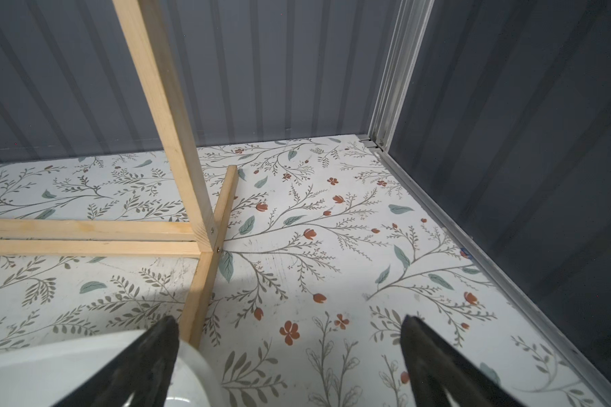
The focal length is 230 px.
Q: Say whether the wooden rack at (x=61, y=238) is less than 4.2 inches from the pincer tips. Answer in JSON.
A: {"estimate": false}
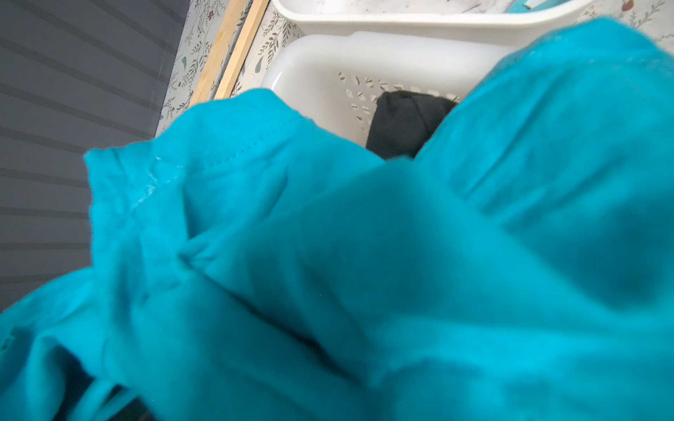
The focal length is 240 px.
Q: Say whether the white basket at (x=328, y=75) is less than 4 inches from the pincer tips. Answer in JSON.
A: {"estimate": false}
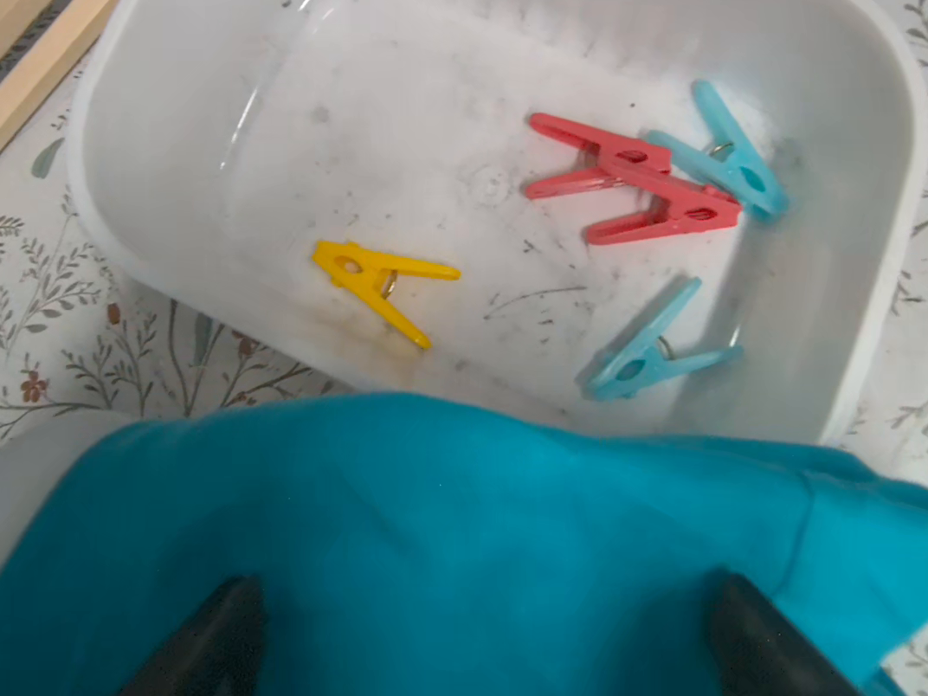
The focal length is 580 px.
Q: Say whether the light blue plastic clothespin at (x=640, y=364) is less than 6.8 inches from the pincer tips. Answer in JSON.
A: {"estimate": true}
